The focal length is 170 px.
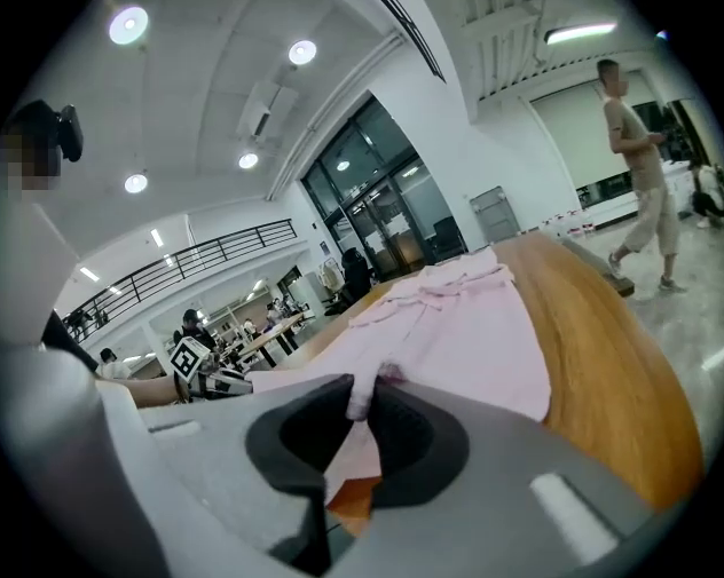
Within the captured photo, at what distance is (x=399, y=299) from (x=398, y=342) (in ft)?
0.92

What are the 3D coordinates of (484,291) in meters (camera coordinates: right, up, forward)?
(0.304, -0.005, 0.378)

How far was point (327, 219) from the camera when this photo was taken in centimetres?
536.6

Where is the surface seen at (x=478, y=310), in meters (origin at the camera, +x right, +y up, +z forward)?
(0.247, -0.046, 0.325)

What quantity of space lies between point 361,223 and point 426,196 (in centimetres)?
198.8

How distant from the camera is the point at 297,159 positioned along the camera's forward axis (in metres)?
4.39

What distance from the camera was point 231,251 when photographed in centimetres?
438.0

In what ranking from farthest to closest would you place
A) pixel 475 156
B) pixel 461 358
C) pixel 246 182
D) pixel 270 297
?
pixel 270 297, pixel 246 182, pixel 475 156, pixel 461 358

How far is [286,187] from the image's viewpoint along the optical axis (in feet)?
17.57

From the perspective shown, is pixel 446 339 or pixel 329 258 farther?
pixel 329 258

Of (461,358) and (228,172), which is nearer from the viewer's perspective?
(461,358)

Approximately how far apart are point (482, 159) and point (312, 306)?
6626 mm

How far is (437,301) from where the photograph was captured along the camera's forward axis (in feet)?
1.57

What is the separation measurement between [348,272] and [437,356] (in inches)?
62.18

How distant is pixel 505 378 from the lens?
165 mm

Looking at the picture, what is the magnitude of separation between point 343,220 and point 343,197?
0.70 metres

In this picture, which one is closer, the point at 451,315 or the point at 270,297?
the point at 451,315

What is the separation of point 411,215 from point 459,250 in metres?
1.43

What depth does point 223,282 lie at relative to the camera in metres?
4.01

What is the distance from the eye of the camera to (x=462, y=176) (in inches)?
106.03

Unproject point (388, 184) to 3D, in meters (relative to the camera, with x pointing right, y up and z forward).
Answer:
(0.660, 2.571, 3.857)

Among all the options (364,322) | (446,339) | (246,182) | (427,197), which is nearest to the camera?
(446,339)

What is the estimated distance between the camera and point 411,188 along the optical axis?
3651 millimetres
